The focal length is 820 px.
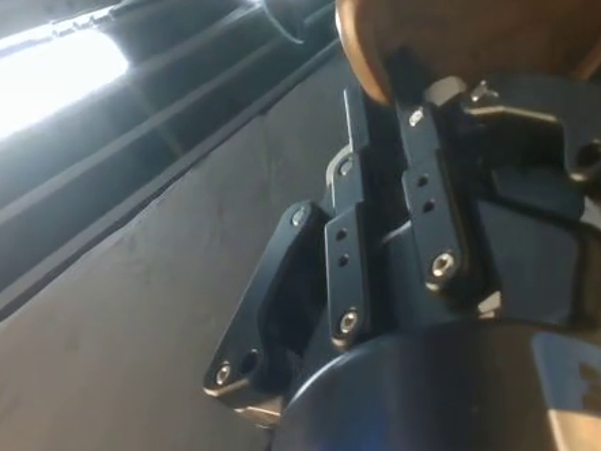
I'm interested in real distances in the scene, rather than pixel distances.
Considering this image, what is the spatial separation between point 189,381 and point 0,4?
3.785 feet

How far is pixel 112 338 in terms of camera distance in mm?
2152

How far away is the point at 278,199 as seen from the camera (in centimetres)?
293.2

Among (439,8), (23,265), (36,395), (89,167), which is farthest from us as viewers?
(89,167)

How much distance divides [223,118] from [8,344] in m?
1.29

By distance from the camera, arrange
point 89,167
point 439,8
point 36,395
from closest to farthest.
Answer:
point 439,8, point 36,395, point 89,167

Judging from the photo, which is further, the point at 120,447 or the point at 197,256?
the point at 197,256

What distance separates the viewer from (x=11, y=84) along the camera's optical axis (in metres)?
2.19

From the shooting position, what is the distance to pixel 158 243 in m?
2.40

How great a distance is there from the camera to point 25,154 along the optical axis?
2.27 m

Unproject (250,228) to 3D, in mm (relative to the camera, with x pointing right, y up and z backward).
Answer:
(-166, -11, -2754)

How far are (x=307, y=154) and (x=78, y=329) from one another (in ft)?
4.45

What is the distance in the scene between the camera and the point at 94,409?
2.04 m

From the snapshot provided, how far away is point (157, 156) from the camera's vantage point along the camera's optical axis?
263.8 centimetres

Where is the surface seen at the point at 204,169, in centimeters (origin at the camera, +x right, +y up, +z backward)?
(-31.2, 18.4, -267.7)

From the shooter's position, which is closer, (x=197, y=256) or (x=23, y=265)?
(x=23, y=265)

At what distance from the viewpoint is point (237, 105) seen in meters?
3.04

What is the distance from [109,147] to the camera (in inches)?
98.09

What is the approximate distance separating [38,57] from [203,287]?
0.81m

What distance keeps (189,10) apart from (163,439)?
163.9cm

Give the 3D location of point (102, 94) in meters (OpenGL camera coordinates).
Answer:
(-0.596, 0.396, -2.484)

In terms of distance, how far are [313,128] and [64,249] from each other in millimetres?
1358
